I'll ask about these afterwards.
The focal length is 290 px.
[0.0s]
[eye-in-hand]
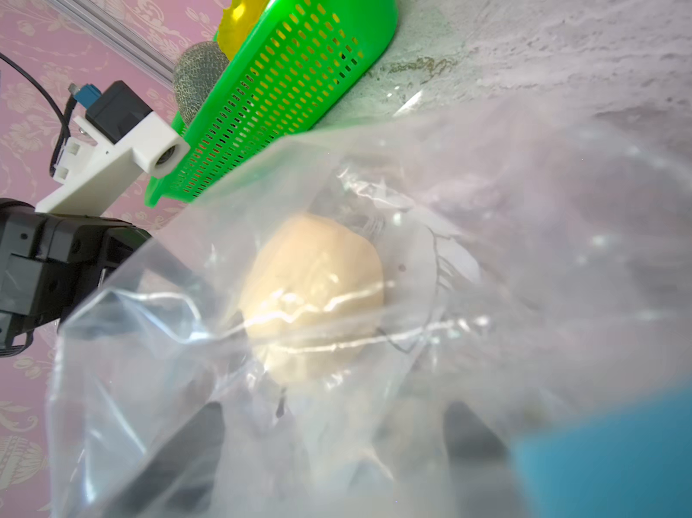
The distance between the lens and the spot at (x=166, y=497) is 6.4 centimeters.
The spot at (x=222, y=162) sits 31.3 centimeters from the camera.
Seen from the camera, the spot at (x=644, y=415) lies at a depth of 9.2 centimeters.
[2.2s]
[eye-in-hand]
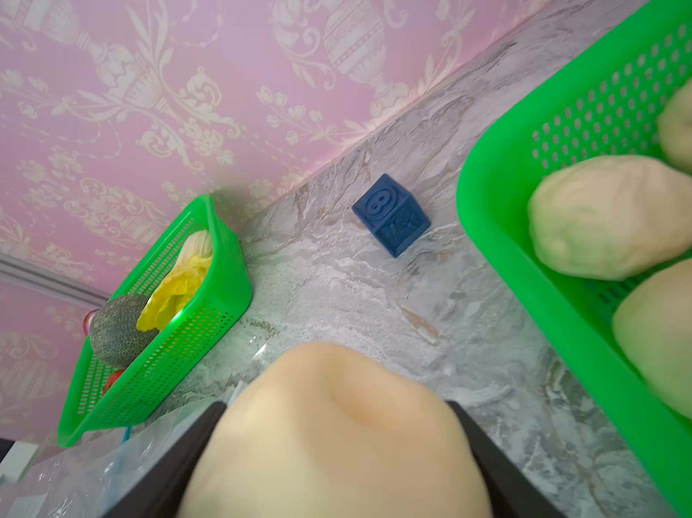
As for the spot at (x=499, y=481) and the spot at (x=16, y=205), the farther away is the spot at (x=16, y=205).
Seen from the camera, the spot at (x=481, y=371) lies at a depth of 23.7 centimeters.
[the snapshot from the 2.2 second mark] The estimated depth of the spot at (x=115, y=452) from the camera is 48.2 centimeters.
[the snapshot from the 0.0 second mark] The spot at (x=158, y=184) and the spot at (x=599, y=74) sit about 36.0 centimeters from each other.
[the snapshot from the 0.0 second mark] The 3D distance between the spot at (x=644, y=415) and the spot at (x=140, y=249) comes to 24.3 centimeters.
